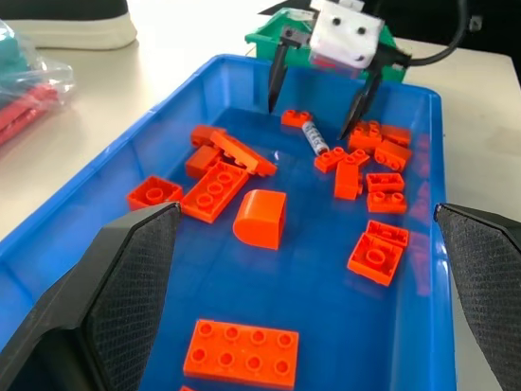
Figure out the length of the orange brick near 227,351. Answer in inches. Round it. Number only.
2
